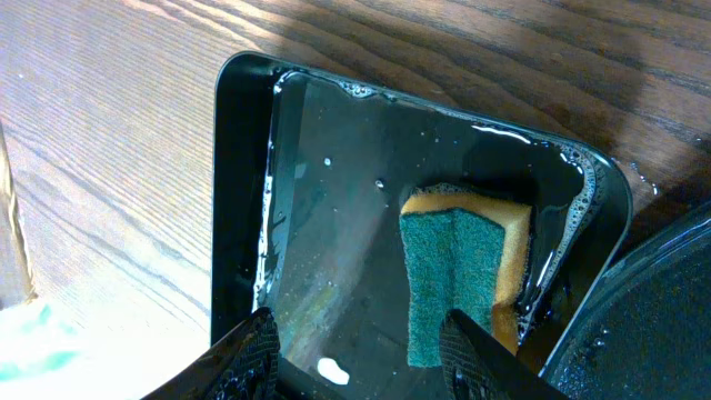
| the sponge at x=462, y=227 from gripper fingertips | 7 centimetres. |
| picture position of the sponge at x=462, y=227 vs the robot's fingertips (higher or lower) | Higher. |
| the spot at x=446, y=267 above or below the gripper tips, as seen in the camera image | Above. |
